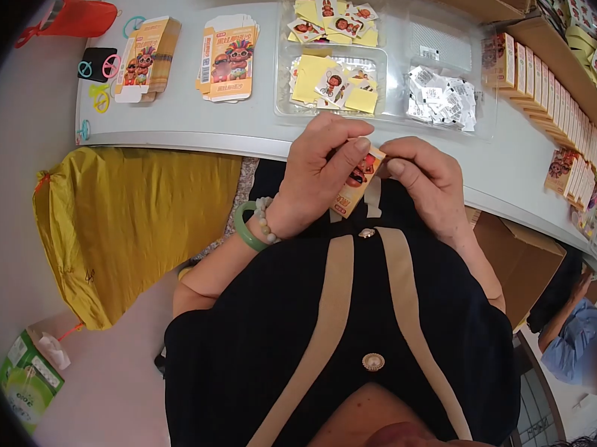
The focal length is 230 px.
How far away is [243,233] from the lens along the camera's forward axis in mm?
259

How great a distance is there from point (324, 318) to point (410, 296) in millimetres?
78

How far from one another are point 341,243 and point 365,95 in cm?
20.5

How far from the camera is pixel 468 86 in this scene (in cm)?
22.9

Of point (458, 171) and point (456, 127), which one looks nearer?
point (458, 171)

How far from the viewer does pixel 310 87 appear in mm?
268

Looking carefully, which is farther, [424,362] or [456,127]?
[456,127]

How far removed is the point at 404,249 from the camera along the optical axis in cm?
20.4

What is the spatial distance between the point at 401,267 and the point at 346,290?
0.058 m

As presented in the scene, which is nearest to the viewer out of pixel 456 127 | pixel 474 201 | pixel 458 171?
pixel 458 171

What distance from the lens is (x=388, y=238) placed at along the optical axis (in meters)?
0.215

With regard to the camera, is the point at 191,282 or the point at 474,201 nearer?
the point at 191,282

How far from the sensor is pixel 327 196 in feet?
0.709

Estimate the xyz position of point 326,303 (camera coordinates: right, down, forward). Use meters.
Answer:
(0.021, 0.064, 0.175)

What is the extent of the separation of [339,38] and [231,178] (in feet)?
2.650

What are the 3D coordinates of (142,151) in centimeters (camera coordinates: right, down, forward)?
(-41.5, -18.8, 48.2)

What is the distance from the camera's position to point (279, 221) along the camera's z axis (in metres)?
0.238

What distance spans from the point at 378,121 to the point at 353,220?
0.479 ft

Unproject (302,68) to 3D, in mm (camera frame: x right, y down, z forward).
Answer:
(2, -207, 258)

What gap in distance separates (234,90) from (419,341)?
0.372 meters

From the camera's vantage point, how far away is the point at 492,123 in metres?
0.215

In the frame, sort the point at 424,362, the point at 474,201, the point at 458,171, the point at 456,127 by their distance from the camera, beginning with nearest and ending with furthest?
1. the point at 424,362
2. the point at 458,171
3. the point at 456,127
4. the point at 474,201

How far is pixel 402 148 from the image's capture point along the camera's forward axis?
19.3cm
